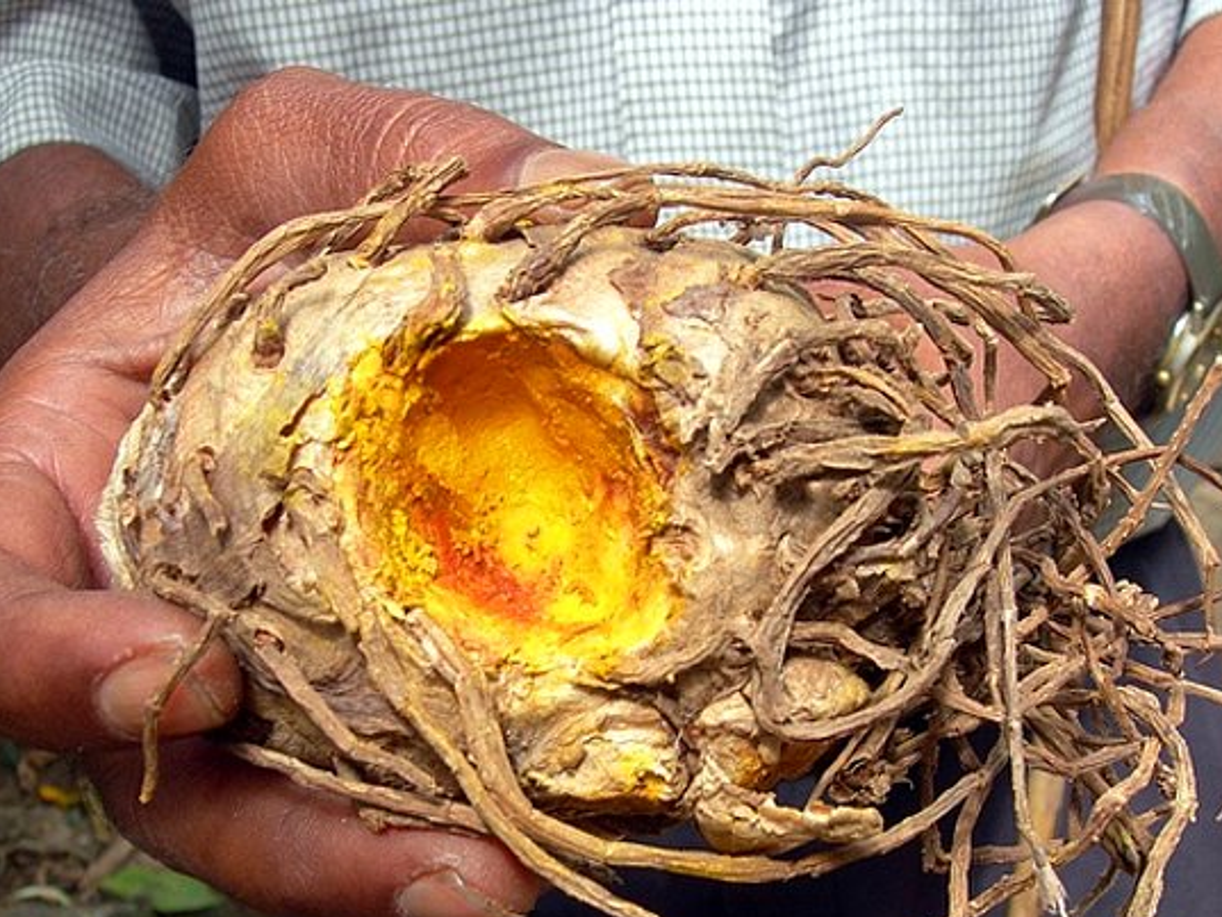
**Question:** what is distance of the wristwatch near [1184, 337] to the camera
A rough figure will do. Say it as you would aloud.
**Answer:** forty-five centimetres

